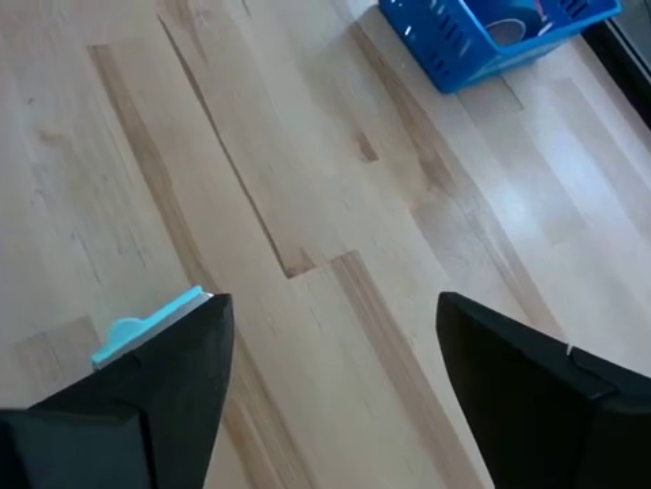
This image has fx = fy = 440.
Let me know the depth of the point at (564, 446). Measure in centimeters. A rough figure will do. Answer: about 7 centimeters
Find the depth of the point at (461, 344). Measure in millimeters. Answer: about 97 millimeters
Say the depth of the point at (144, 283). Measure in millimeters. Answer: about 192 millimeters
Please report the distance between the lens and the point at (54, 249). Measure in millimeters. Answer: about 184 millimeters
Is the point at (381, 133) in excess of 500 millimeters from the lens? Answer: no
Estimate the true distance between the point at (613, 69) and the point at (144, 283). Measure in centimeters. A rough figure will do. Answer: about 43 centimeters
